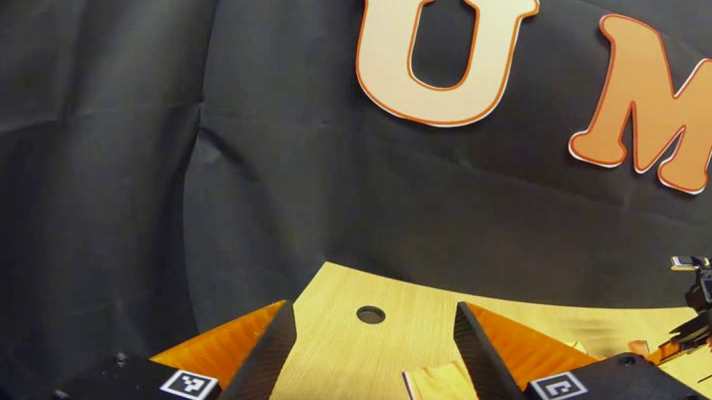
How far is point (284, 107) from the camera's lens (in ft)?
1.990

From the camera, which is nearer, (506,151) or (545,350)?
(545,350)

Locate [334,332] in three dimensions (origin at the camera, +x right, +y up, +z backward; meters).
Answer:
(-0.042, -0.277, -0.539)

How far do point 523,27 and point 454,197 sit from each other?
0.395m

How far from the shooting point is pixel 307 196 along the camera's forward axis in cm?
68.9

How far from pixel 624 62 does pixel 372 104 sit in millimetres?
501

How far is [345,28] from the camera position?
55.8 centimetres

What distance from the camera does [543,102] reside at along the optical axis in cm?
46.7

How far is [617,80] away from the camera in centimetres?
37.5

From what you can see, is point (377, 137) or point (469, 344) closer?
point (469, 344)

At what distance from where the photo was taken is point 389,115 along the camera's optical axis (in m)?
0.597

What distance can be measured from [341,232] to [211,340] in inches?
25.27

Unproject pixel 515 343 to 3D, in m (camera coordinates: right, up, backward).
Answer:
(0.060, -0.065, -0.101)

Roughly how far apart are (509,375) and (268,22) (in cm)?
68.6

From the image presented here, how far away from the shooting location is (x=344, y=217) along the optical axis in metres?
0.732

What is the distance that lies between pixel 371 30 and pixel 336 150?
29.2 centimetres

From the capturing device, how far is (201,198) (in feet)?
2.080

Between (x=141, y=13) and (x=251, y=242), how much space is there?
1.955ft

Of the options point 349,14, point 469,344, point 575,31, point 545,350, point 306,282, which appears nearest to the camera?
point 545,350

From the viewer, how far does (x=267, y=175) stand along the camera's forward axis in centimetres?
64.7

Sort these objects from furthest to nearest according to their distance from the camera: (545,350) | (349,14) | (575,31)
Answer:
(349,14)
(575,31)
(545,350)

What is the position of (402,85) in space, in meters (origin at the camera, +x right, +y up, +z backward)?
(0.086, 0.244, -0.558)

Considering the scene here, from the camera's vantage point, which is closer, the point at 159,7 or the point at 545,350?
the point at 545,350
